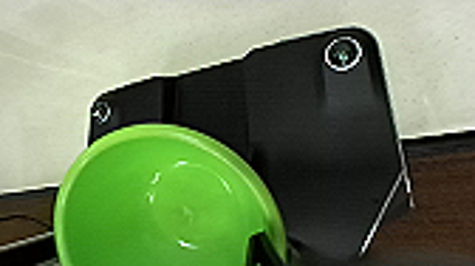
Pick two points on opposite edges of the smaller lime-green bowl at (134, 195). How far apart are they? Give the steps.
True size ≈ 12.5 cm
Opposite edges: (57, 195), (270, 195)
Apparent size = 270 − 57 = 213 px
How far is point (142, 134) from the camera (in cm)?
14.6
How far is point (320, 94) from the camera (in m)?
0.419
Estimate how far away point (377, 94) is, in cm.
38.8
